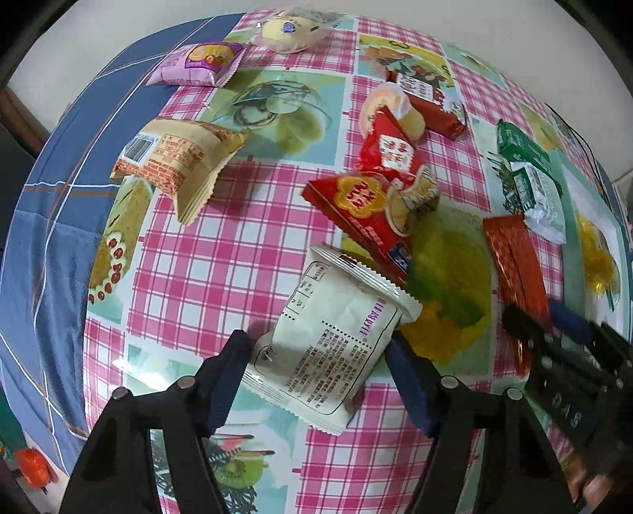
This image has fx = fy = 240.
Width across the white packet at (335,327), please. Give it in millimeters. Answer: Looks like 49 millimeters.
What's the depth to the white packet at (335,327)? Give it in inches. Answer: Roughly 4.1 inches.
